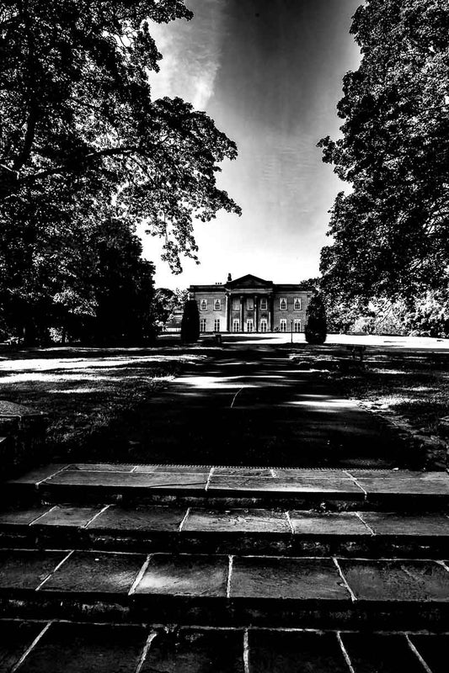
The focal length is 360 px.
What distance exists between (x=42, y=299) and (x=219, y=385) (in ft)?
78.0

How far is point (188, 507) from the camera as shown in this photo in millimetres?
3211

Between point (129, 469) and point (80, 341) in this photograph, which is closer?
point (129, 469)

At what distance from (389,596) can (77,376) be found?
11764 millimetres

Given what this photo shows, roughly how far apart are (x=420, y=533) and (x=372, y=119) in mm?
13673

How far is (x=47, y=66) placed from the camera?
8.54m

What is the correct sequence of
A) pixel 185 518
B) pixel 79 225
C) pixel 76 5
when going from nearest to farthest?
1. pixel 185 518
2. pixel 76 5
3. pixel 79 225

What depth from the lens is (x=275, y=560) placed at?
263 cm

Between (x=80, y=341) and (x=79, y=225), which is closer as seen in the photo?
(x=79, y=225)

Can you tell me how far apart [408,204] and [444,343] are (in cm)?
3107

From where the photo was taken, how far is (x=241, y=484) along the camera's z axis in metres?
3.40

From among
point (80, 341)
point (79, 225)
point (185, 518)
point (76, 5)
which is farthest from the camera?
point (80, 341)

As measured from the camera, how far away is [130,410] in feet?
23.4

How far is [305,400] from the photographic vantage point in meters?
8.52

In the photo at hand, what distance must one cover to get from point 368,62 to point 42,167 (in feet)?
40.4

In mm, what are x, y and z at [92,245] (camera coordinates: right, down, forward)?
(-4959, -3427, 13344)

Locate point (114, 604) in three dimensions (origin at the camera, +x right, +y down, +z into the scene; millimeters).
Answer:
(-691, 1680, 2229)

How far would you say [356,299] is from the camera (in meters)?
17.1

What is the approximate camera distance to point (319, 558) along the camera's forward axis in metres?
2.66

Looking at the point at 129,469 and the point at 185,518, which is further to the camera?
the point at 129,469

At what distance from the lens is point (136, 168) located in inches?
470

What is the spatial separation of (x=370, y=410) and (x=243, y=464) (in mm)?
4259

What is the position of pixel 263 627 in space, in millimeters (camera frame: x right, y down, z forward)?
(232, 1751, 2135)
